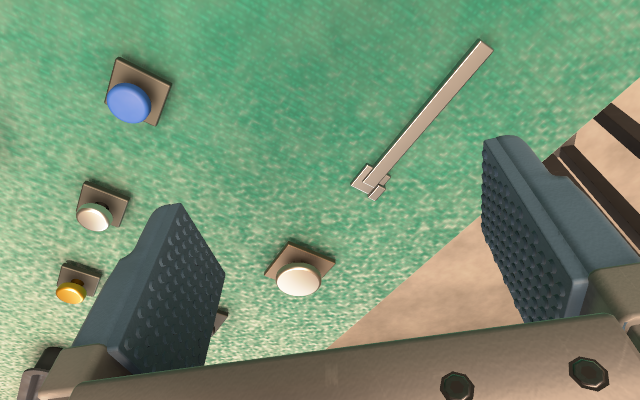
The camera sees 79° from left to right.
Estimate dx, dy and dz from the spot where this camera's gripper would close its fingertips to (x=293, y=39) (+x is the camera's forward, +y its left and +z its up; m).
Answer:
(0.211, 0.029, 0.147)

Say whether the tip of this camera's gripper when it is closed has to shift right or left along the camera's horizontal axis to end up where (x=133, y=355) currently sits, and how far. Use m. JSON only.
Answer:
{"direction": "left", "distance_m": 0.049}

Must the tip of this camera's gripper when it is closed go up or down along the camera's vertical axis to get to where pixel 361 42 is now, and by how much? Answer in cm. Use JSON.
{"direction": "up", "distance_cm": 14.5}

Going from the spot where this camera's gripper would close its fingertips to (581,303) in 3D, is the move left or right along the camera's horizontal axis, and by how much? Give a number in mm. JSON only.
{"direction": "right", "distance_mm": 46}

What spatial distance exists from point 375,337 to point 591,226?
85.34 inches

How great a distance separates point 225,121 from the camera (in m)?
0.39

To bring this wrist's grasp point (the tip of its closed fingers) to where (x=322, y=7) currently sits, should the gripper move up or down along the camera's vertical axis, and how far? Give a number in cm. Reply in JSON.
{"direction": "up", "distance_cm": 16.7}

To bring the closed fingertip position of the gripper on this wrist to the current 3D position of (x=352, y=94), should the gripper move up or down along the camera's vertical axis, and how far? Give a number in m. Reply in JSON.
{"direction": "up", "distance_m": 0.108}

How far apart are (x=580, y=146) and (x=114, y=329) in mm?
1574

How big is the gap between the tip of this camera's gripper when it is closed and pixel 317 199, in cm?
32.8

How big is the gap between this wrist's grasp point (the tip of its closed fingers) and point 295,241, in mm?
378

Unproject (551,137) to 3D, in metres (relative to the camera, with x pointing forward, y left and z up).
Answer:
(0.406, -0.242, 0.065)

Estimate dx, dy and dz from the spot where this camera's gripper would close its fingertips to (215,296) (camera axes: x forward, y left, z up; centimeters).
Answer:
(0.7, 4.3, -2.9)

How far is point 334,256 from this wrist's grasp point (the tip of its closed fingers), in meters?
0.40

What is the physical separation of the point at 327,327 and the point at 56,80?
0.49m

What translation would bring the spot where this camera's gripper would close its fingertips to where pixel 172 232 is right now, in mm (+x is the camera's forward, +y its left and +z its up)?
(-13, 50, -4)

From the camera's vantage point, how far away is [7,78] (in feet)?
1.20

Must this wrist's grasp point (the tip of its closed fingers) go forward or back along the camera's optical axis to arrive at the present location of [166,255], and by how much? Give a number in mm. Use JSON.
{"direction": "back", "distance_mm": 18}

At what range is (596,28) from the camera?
0.34 meters

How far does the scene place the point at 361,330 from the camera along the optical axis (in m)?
2.06
